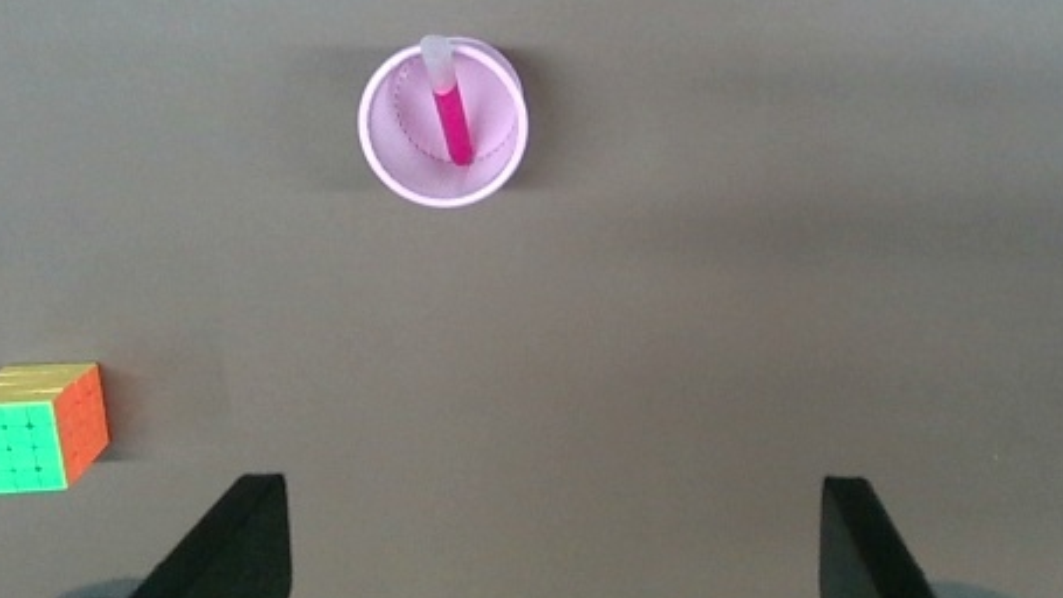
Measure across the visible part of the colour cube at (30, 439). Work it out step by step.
Real size ≈ 8.1 cm
Edges: (25, 366), (35, 492)
Size in pixels = √((35 - 25)² + (492 - 366)²) = 126 px
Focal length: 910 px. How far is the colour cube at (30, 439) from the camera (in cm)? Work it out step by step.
Distance = focal length × real size / size in pixels = 910 × 8.1 / 126 = 58.5 cm
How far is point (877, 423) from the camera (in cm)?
65.7
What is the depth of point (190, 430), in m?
0.614
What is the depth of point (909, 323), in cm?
64.2
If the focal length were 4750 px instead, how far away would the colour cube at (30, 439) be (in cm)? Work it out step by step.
Distance = focal length × real size / size in pixels = 4750 × 8.1 / 126 = 305.4 cm
